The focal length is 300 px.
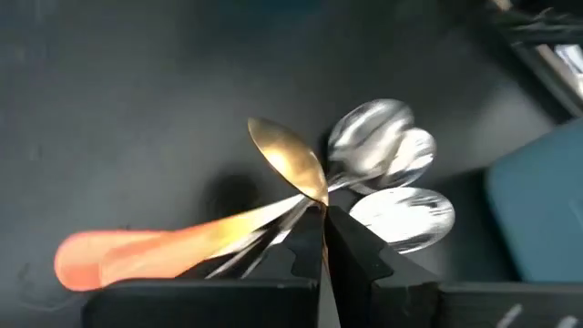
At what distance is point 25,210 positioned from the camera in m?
0.092

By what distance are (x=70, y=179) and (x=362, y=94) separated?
161mm

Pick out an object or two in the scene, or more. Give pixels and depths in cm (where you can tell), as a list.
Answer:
- orange-handled utensil [119,255]: 9.8 cm
- gold spoon [287,166]

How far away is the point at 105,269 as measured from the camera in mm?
95

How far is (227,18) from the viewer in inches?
6.37

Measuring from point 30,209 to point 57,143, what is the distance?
0.078 ft

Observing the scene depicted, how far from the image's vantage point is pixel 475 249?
0.192 meters

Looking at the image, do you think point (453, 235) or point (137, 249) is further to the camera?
point (453, 235)

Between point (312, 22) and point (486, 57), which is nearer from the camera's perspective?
point (312, 22)

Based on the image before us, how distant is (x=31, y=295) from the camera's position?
0.086m

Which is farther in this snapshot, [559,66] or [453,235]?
[559,66]

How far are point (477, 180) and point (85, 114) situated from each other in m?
0.247

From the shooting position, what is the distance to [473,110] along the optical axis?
0.843 feet

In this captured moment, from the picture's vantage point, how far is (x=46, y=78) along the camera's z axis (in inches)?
4.26

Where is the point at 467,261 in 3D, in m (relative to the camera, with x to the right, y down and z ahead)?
(0.110, 0.059, 0.185)

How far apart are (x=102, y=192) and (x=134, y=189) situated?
1.0 cm

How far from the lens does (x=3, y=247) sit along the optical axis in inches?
3.41

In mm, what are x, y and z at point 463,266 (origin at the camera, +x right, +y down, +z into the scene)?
(104, 61, 181)
